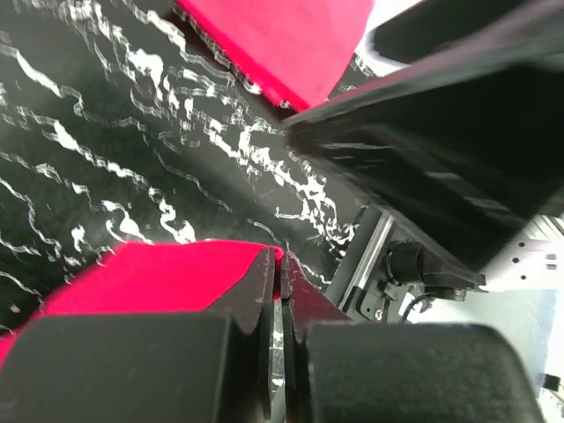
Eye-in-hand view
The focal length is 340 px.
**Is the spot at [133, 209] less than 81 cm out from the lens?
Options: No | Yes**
Yes

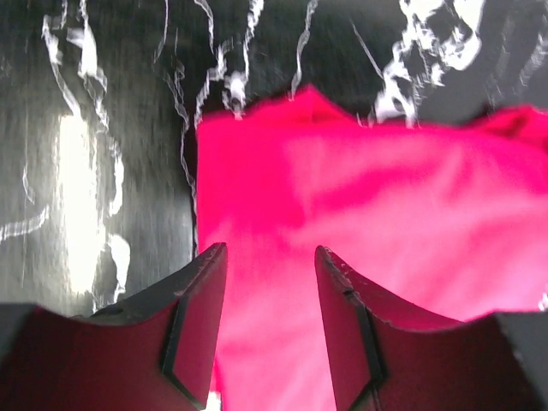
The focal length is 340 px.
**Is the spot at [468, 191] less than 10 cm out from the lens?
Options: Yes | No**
No

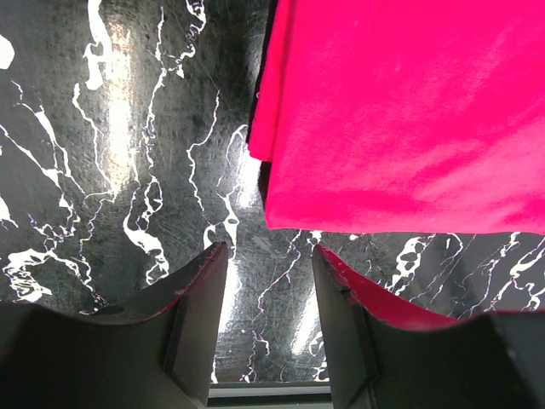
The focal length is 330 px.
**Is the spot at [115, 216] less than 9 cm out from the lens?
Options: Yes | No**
No

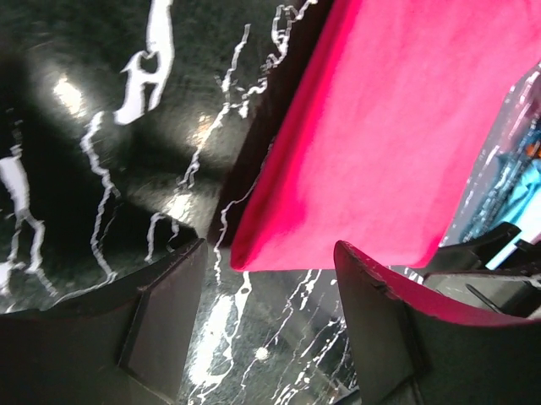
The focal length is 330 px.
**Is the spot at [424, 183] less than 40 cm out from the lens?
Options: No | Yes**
Yes

